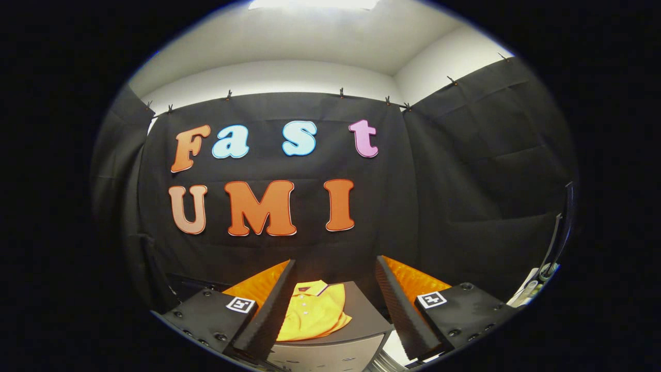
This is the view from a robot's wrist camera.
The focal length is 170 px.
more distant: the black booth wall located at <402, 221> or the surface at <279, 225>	black booth wall located at <402, 221>
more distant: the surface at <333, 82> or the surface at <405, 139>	surface at <333, 82>
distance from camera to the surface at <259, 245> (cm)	78
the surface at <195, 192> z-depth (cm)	72
